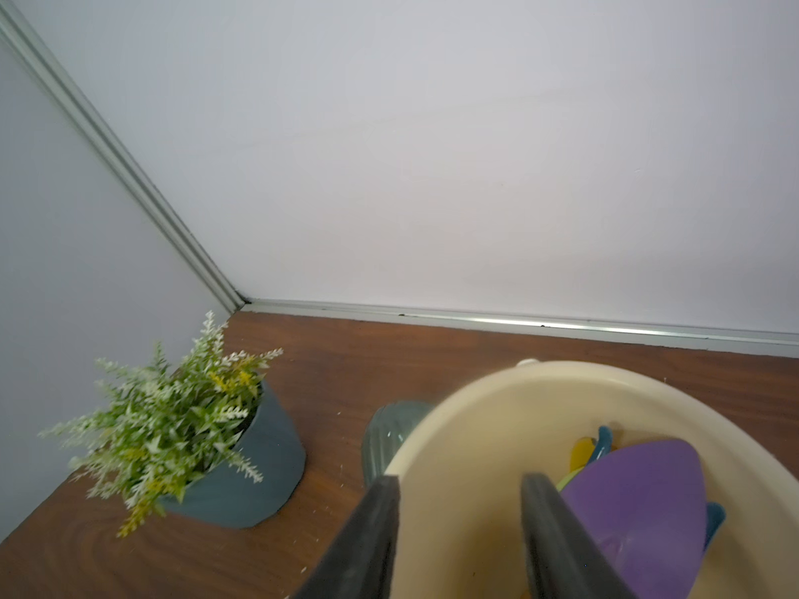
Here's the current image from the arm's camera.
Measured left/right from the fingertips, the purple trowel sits 10.4 cm to the right.
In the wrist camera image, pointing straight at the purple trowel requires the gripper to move down.
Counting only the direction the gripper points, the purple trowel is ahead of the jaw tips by 6.4 cm.
